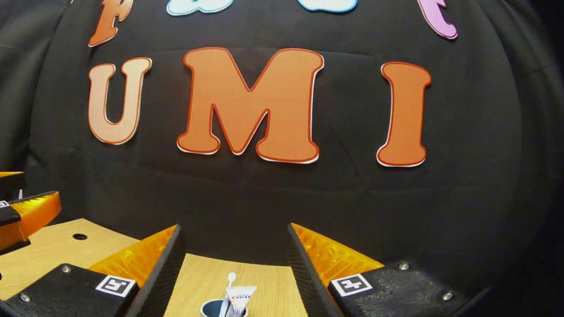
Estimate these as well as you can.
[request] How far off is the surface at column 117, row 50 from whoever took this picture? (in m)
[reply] 0.475 m.
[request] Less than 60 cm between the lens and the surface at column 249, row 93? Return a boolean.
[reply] True
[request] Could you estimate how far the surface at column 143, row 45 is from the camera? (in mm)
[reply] 466 mm.
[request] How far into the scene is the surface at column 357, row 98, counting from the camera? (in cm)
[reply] 45.5 cm.
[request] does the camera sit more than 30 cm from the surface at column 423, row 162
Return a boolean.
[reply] True
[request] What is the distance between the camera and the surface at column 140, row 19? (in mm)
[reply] 462 mm.
